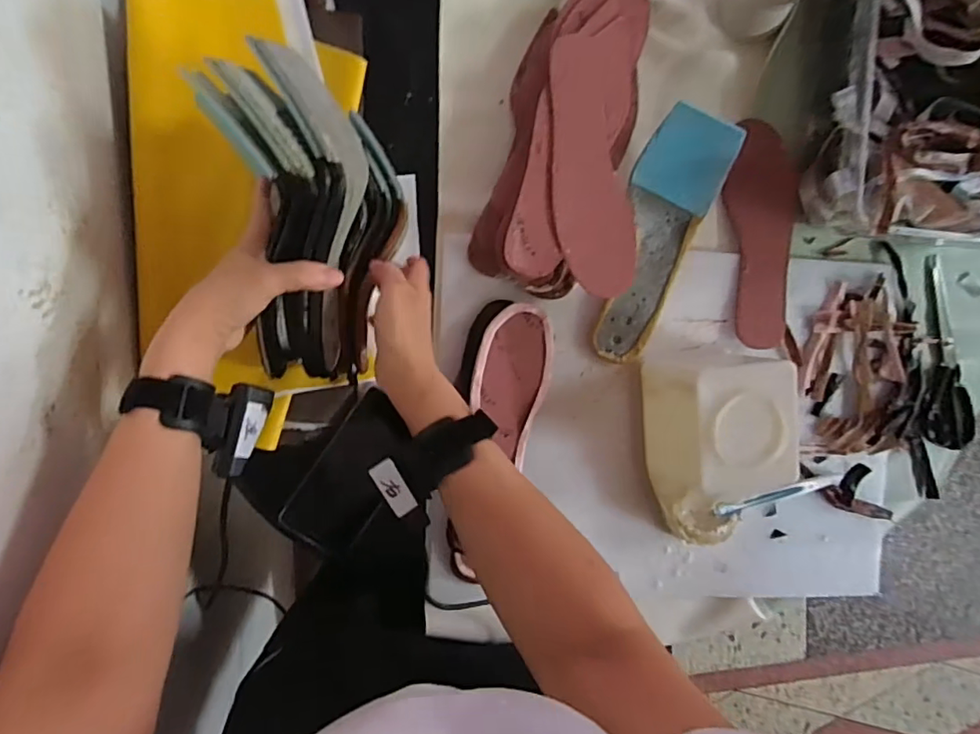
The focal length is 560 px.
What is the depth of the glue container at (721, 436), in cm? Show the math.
Edge pixels: (715, 353), (715, 544)
Physical span ~ 18.3 cm
Apparent span = 544 - 353 = 191 px
Depth = focal length * physical span / apparent span = 560 * 18.3 / 191 = 53.7 cm
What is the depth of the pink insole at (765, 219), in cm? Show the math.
Edge pixels: (764, 121), (752, 348)
Physical span ~ 23.5 cm
Apparent span = sqrt((764 - 752)**2 + (348 - 121)**2) = 227 px
Depth = focal length * physical span / apparent span = 560 * 23.5 / 227 = 58.0 cm
